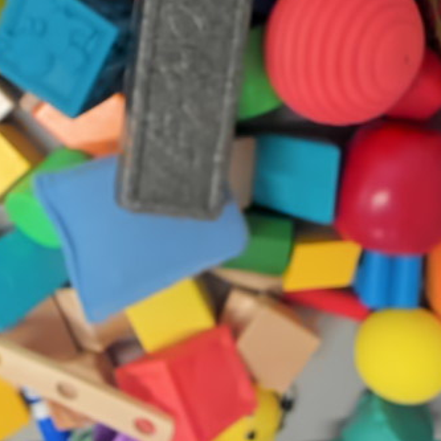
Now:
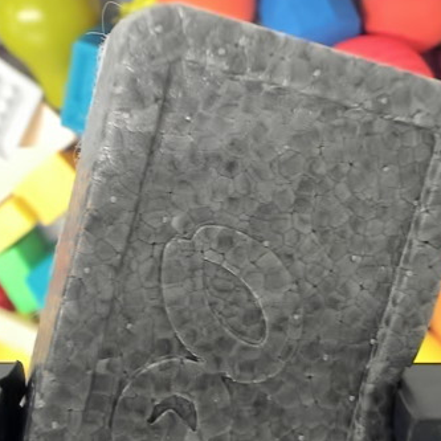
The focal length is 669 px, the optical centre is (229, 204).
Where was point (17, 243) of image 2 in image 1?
out of view
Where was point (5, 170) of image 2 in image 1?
out of view
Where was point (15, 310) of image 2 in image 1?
out of view
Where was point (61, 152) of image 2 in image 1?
out of view
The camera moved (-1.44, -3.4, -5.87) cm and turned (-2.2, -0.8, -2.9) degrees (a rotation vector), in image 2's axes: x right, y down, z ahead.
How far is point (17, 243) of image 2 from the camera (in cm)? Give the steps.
In image 1: out of view, so can't triangulate
Depth by eye ~ 45.7 cm
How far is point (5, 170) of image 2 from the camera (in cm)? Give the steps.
In image 1: out of view, so can't triangulate
Depth by eye ~ 45.4 cm
